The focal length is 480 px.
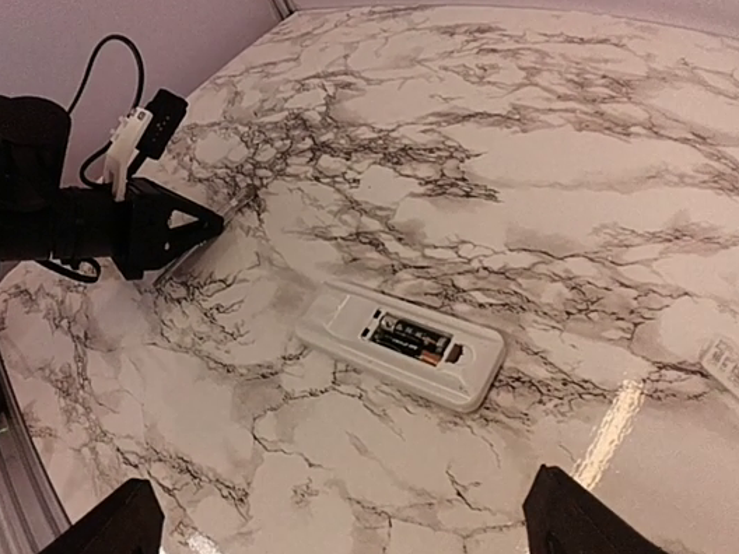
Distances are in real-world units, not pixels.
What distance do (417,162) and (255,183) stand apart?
6.40 inches

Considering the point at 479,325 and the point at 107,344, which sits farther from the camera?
the point at 107,344

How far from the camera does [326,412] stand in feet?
0.927

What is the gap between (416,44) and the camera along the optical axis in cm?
53.4

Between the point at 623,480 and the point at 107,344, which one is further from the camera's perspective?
the point at 107,344

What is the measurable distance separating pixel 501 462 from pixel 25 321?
51.8cm

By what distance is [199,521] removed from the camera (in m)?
0.259

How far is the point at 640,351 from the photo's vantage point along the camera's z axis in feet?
0.785

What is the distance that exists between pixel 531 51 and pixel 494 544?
452 millimetres

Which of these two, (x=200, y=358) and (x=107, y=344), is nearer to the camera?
(x=200, y=358)

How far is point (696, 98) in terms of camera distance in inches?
13.20

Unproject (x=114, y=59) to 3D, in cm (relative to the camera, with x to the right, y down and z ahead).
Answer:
(-39.5, -33.9, 62.6)

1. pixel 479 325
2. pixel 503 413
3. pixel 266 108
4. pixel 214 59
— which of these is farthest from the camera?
pixel 214 59

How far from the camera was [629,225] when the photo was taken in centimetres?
29.0

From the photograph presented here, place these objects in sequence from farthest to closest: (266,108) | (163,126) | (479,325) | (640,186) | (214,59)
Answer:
(214,59), (266,108), (163,126), (640,186), (479,325)

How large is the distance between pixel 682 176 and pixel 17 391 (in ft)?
2.030

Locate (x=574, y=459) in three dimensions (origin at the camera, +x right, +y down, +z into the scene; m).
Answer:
(0.105, 0.092, 0.219)

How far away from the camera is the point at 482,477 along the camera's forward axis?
0.230 metres

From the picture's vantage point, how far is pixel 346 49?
584 millimetres

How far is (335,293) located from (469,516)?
16.2 cm

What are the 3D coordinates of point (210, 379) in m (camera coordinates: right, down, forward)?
(-0.112, 0.074, 0.325)

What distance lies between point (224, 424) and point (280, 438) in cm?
4.4

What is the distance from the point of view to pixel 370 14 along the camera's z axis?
64.1 cm
